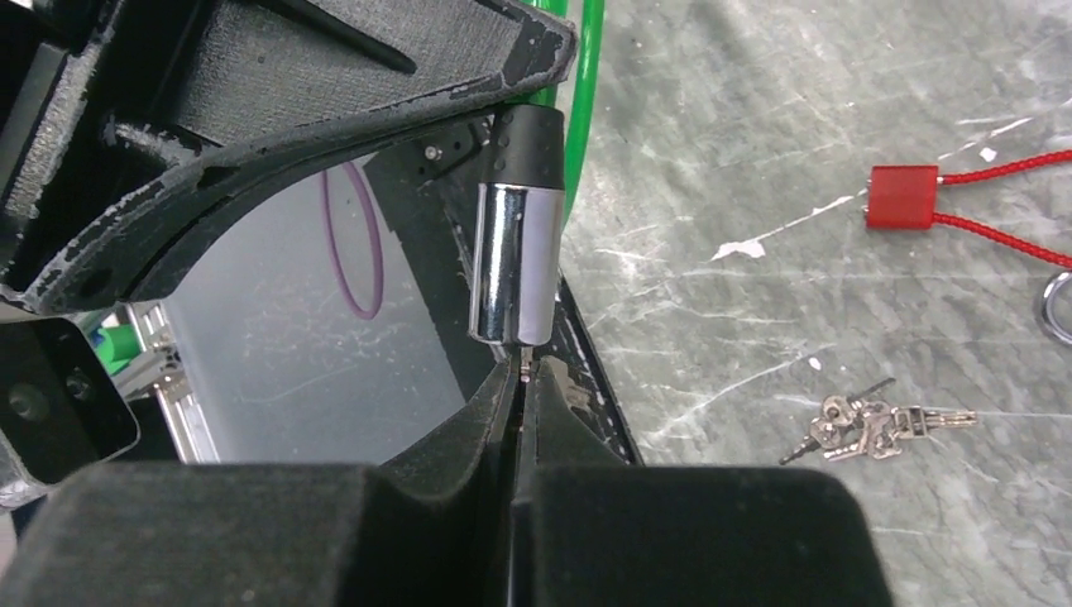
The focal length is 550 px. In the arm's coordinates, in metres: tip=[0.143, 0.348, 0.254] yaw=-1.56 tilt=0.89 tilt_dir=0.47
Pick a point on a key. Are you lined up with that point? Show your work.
Key: at (525, 364)
Spot straight below the gripper: (716, 297)
Error right in the picture ≈ 0.007 m (as if seen from straight overhead; perspective puts the point's pixel left of the landing spot)
Error up in the picture ≈ 0.004 m
Picture right, in the arm's axes = (cos(yaw), sin(yaw)) = (cos(-1.56), sin(-1.56)) = (0.011, -1.000)
Picture up, in the arm's axes = (-sin(yaw), cos(yaw)) = (1.000, 0.011)
Move = error right × picture right + error up × picture up = 0.007 × (0.011, -1.000) + 0.004 × (1.000, 0.011) = (0.004, -0.007) m
Target = tip + move = (0.143, 0.348) + (0.004, -0.007) = (0.147, 0.341) m
Distance to move = √(0.004² + (-0.007)²) = 0.008 m
Lined up (within 0.02 m)? 0.008 < 0.02, so yes
